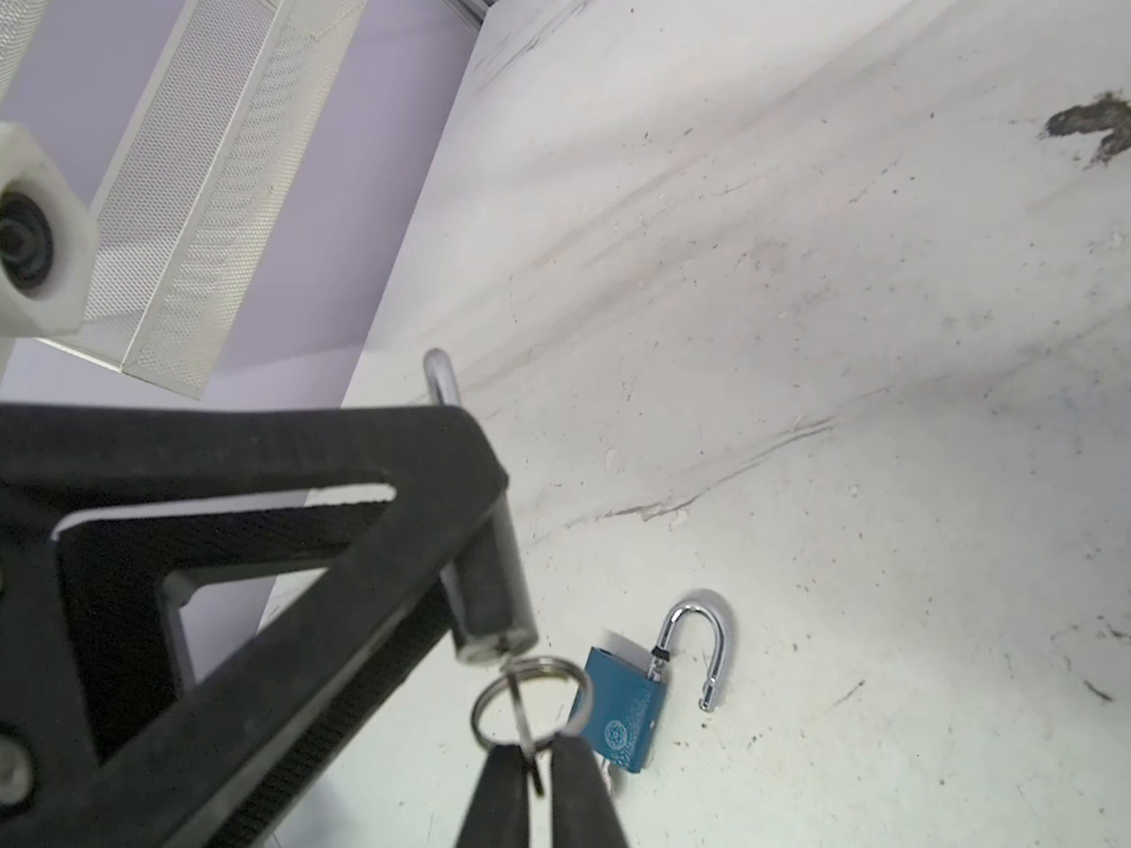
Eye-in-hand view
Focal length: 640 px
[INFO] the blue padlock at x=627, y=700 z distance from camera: 26.5 cm
